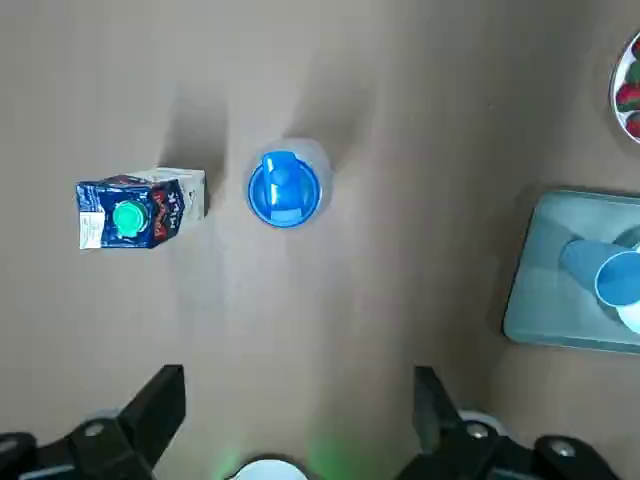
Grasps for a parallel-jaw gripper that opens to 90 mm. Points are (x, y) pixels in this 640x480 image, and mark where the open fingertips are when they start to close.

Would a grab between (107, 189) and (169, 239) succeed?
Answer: No

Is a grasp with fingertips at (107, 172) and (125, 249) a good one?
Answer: Yes

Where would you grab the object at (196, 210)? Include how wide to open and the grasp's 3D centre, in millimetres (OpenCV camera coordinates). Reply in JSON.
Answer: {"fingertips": [[120, 175], [123, 249]], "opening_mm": 85, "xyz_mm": [-226, -36, 438]}

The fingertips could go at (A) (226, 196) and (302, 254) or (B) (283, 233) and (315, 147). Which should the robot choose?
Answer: B

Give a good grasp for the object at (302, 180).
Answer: [[247, 162], [329, 217]]

